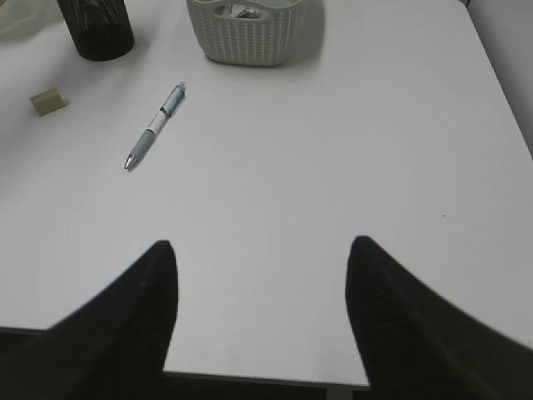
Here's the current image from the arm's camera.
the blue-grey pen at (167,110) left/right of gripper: left
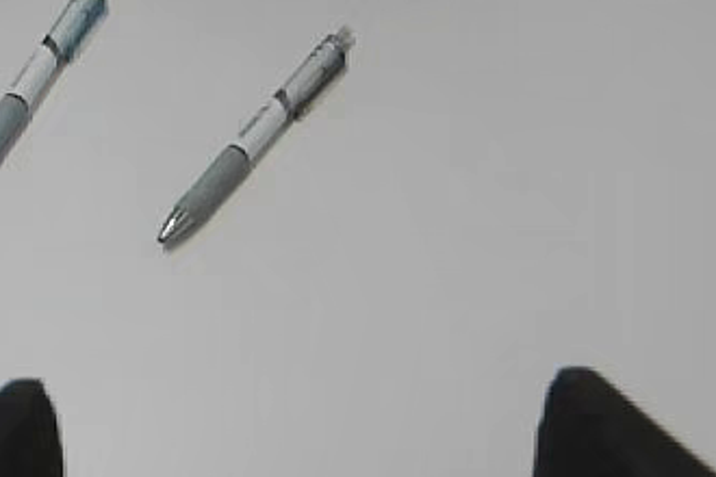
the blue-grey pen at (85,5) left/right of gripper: left
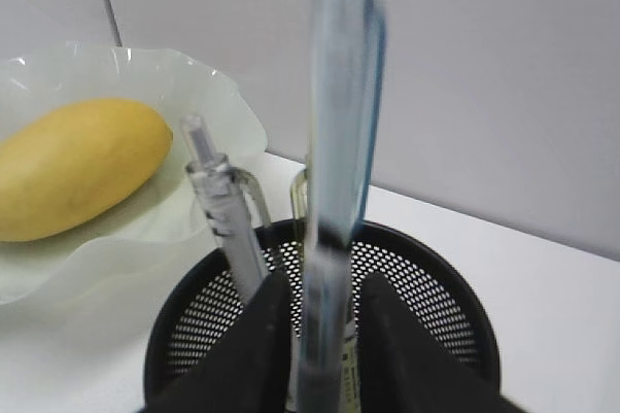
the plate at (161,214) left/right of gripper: left
